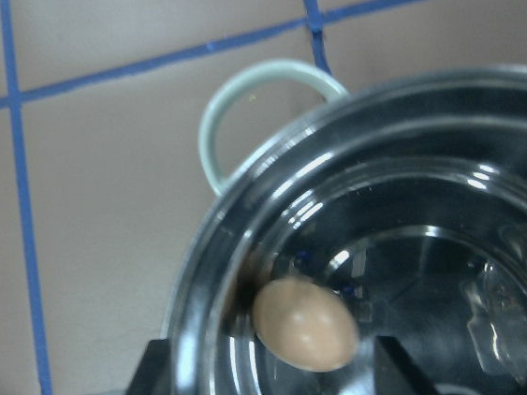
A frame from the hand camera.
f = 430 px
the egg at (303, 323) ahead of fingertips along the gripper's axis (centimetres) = 6.4
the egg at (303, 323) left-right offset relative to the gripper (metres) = right: 0.022
